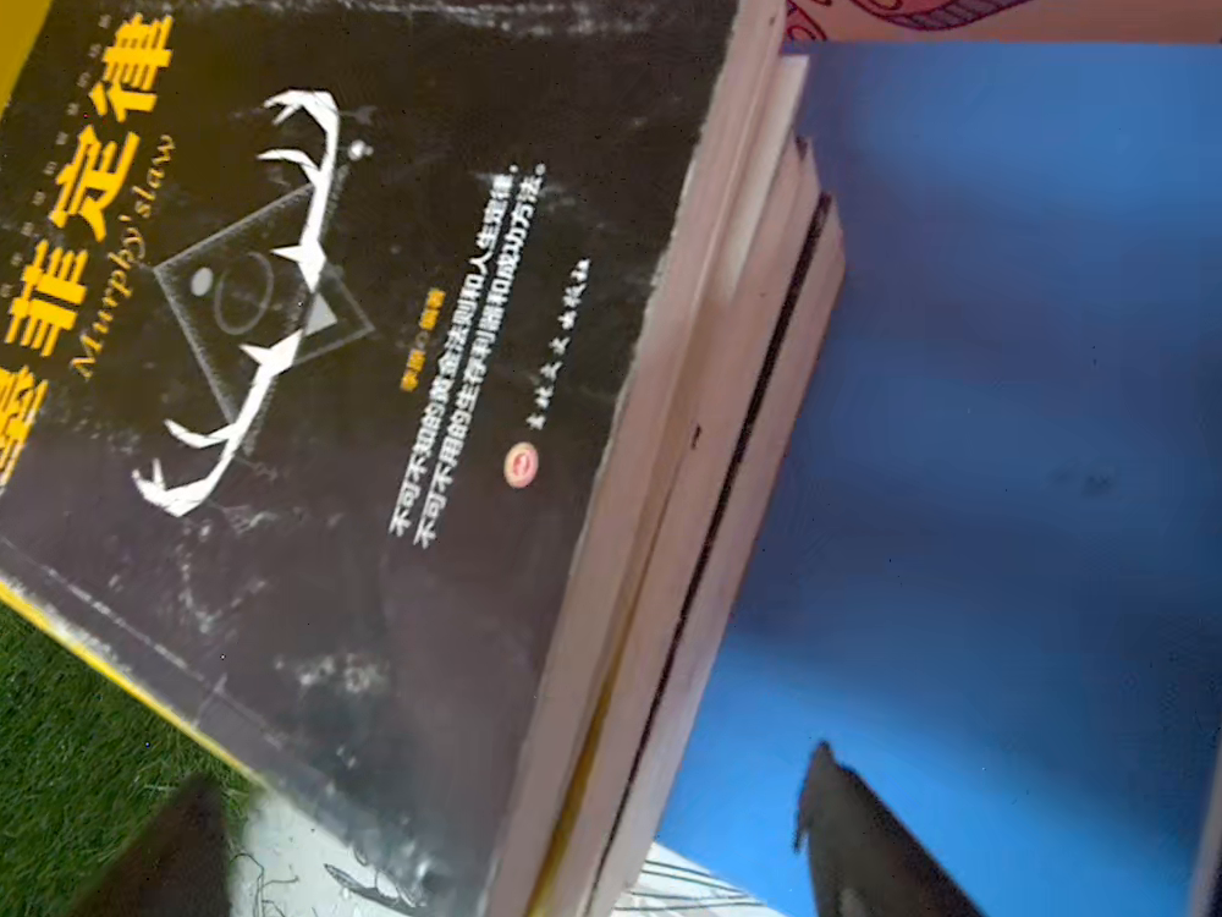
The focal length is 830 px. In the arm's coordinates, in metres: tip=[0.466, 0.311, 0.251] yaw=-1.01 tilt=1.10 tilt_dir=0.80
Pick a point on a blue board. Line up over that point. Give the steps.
Blue board: pixel (992, 605)
Where the gripper would land: (696, 864)
Offset right in the picture ≈ 0.065 m
Offset up in the picture ≈ 0.040 m
Picture right, in the arm's axes = (cos(yaw), sin(yaw)) = (cos(-1.01), sin(-1.01)) = (0.532, -0.847)
Picture up, in the arm's axes = (-sin(yaw), cos(yaw)) = (0.847, 0.532)
Move = offset right × picture right + offset up × picture up = 0.065 × (0.532, -0.847) + 0.040 × (0.847, 0.532) = (0.068, -0.034) m
Goal = tip + move = (0.466, 0.311) + (0.068, -0.034) = (0.534, 0.277) m
Distance to move = √(0.068² + (-0.034)²) = 0.076 m
Lined up before the move (within 0.02 m)? 0.076 ≥ 0.02, so no
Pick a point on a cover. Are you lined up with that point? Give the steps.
Cover: pixel (268, 366)
Where the gripper would land: (696, 864)
Offset right in the picture ≈ -0.051 m
Offset up in the picture ≈ 0.075 m
Picture right, in the arm's axes = (cos(yaw), sin(yaw)) = (cos(-1.01), sin(-1.01)) = (0.532, -0.847)
Picture up, in the arm's axes = (-sin(yaw), cos(yaw)) = (0.847, 0.532)
Move = offset right × picture right + offset up × picture up = -0.051 × (0.532, -0.847) + 0.075 × (0.847, 0.532) = (0.036, 0.083) m
Goal = tip + move = (0.466, 0.311) + (0.036, 0.083) = (0.502, 0.394) m
Distance to move = √(0.036² + 0.083²) = 0.090 m
Lined up (within 0.02 m)? 0.090 ≥ 0.02, so no
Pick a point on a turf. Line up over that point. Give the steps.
Turf: pixel (15, 774)
Where the gripper would land: (696, 864)
Offset right in the picture ≈ -0.354 m
Offset up in the picture ≈ 0.051 m
Picture right, in the arm's axes = (cos(yaw), sin(yaw)) = (cos(-1.01), sin(-1.01)) = (0.532, -0.847)
Picture up, in the arm's axes = (-sin(yaw), cos(yaw)) = (0.847, 0.532)
Move = offset right × picture right + offset up × picture up = -0.354 × (0.532, -0.847) + 0.051 × (0.847, 0.532) = (-0.145, 0.327) m
Goal = tip + move = (0.466, 0.311) + (-0.145, 0.327) = (0.321, 0.638) m
Distance to move = √((-0.145)² + 0.327²) = 0.358 m
Lined up before the move (within 0.02 m)? 0.358 ≥ 0.02, so no
